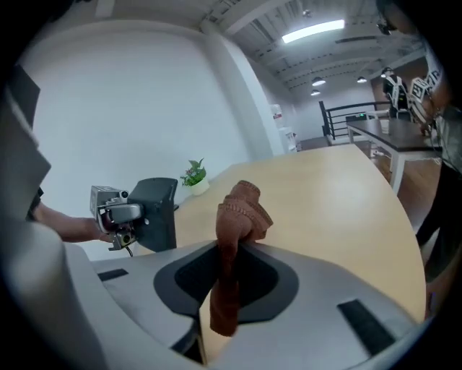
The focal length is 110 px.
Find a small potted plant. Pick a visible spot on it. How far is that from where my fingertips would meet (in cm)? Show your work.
Where the fingertips would meet: pixel (224, 235), depth ≈ 10.7 cm
Small potted plant: pixel (195, 179), depth ≈ 67.2 cm
Ahead = object depth − fingertip depth = 67.2 − 10.7 = 56.5 cm
Right of the fingertips ≈ -22.0 cm
Down from the fingertips ≈ -7.9 cm
Total distance = √(ahead² + right² + down²) = √(56.5² + (-22.0)² + (-7.9)²) = 61.1 cm
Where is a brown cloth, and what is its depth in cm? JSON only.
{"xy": [242, 220], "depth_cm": 9.8}
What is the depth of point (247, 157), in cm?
133.3
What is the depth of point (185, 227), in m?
0.43
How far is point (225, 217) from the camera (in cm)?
9.8
